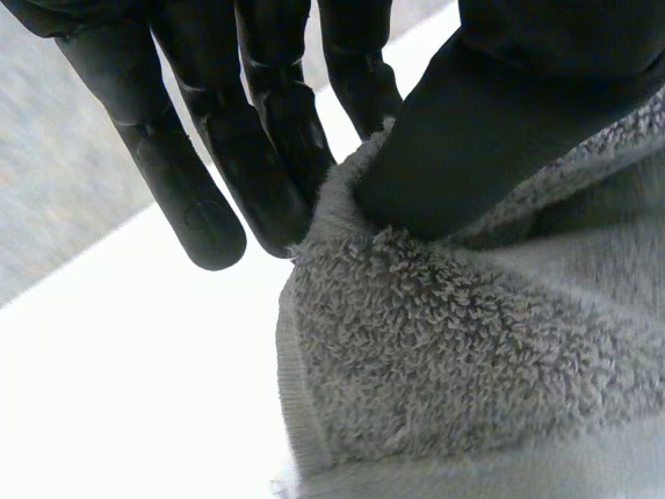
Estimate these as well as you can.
> What's the z-distance of pixel (28,69) from the camera?
I'd estimate 56 centimetres.
> What depth does the camera see pixel (87,282) at?
Its depth is about 57 centimetres.
> Depth reading at pixel (160,245)?
Maybe 57 centimetres.
> the depth at pixel (12,176)?
The depth is 58 centimetres.
